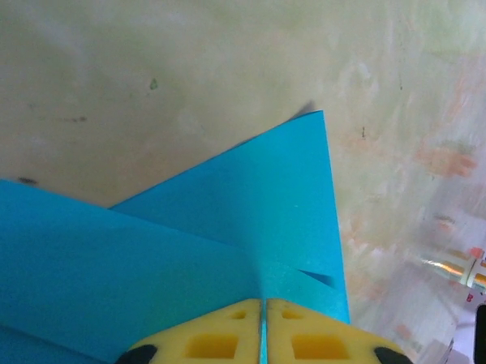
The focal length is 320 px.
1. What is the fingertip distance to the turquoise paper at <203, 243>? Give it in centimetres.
3.3
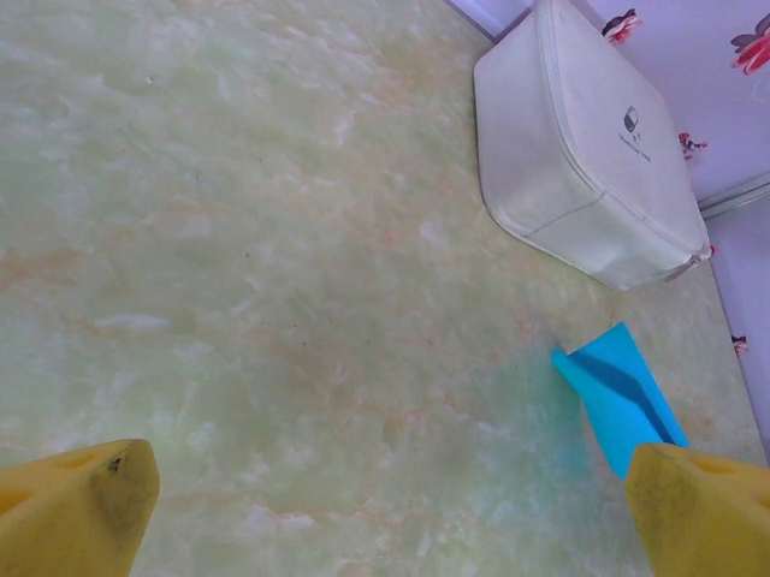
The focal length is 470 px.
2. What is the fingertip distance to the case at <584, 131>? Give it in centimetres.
37.1
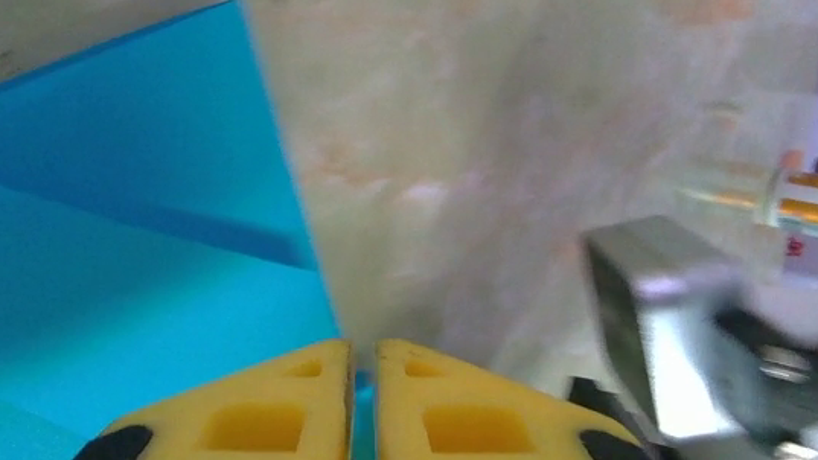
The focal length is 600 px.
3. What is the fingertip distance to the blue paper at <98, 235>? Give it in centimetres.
4.7
